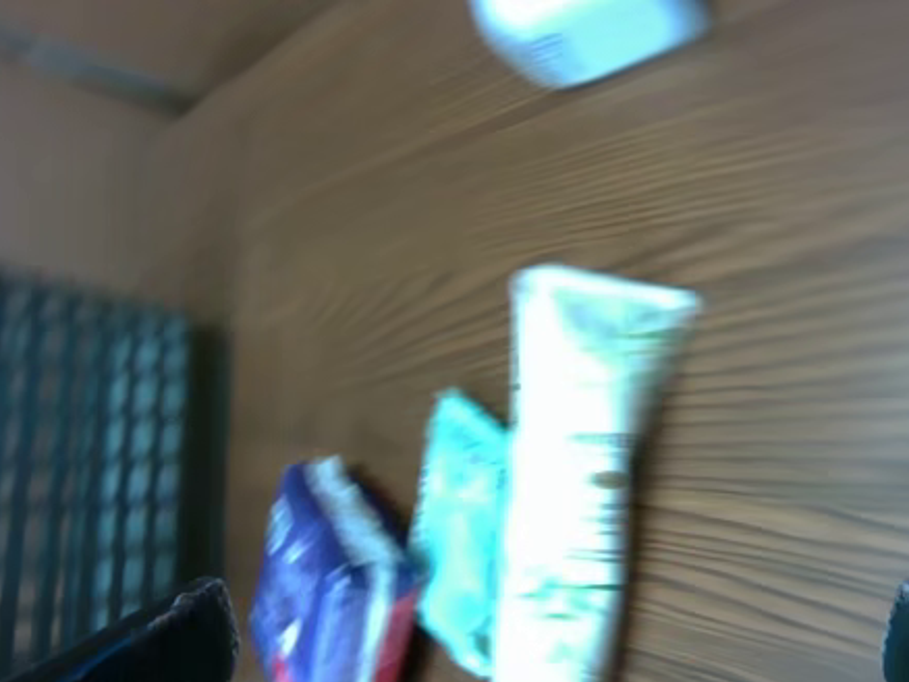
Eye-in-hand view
Test item: indicate whether the green packet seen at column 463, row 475 is located left or right of the gripper. Answer: Left
How far forward of the tool tip is the green packet, along the tool axis? Answer: 22.3 centimeters
Verify: TCP axis passes within 4.6 centimeters of the white barcode scanner. Answer: No
How far ahead of your fingertips is the white barcode scanner, counting only the way the gripper faces? Answer: 29.6 centimeters
